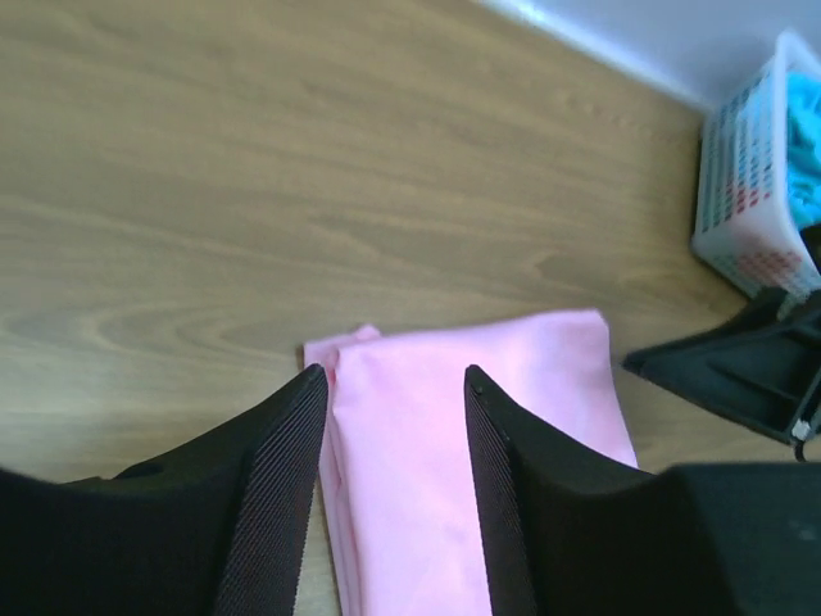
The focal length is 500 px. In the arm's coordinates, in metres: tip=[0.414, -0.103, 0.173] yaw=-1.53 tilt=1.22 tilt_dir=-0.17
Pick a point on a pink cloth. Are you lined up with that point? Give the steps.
Pink cloth: pixel (394, 465)
Spot straight below the gripper: (267, 416)
Offset right in the image ≈ 0.079 m
Offset up in the image ≈ -0.024 m
Image right, in the arm's axes = (cos(yaw), sin(yaw)) = (cos(-1.53), sin(-1.53)) = (0.041, -0.999)
Image up, in the arm's axes = (-sin(yaw), cos(yaw)) = (0.999, 0.041)
Move = offset right × image right + offset up × image up = 0.079 × (0.041, -0.999) + (-0.024) × (0.999, 0.041) = (-0.021, -0.080) m
Goal = tip + move = (0.414, -0.103) + (-0.021, -0.080) = (0.393, -0.183) m
Length of the move = √((-0.021)² + (-0.080)²) = 0.083 m
Lined up (within 0.02 m)? 0.083 ≥ 0.02, so no
